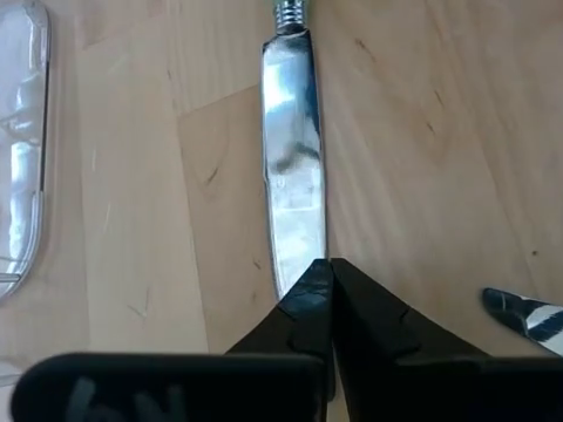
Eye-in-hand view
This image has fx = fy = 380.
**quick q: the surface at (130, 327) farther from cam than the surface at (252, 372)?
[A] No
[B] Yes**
B

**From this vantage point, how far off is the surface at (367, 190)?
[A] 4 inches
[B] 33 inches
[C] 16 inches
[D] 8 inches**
A

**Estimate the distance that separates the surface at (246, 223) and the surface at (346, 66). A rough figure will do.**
2 inches

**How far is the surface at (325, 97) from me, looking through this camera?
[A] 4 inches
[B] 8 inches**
A

